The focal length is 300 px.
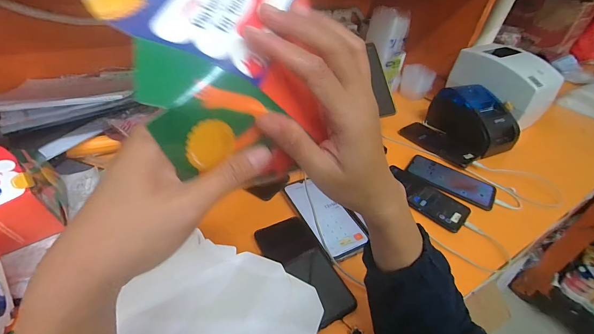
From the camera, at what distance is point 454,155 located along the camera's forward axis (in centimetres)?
64.5

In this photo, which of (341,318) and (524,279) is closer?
(341,318)

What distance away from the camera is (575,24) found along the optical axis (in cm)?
122.6

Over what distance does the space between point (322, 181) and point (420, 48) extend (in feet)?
3.095

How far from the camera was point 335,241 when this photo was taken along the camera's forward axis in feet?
1.498

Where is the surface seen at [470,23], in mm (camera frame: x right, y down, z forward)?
(463, -380, 782)

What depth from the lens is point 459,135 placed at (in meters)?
0.665

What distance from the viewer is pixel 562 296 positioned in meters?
1.079

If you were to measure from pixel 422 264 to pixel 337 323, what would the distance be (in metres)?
0.163

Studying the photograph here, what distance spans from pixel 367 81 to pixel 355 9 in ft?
3.015

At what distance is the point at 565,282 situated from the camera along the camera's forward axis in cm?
104.2

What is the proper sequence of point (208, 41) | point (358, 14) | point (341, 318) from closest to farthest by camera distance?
1. point (208, 41)
2. point (341, 318)
3. point (358, 14)

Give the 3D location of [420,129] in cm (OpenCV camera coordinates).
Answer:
(29.9, -9.1, 72.0)

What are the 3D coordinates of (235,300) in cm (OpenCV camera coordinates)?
(-6.9, 15.3, 35.1)

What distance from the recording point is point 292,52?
0.163 meters

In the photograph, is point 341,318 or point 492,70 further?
point 492,70

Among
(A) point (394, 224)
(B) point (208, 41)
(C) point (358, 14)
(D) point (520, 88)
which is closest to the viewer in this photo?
(B) point (208, 41)

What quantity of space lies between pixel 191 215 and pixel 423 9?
1017 millimetres

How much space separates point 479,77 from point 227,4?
72.3 centimetres

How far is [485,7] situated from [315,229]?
0.740 meters

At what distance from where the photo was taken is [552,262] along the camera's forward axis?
109.9 centimetres

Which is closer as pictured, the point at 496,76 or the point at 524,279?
the point at 496,76

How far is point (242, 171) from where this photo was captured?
0.174 m
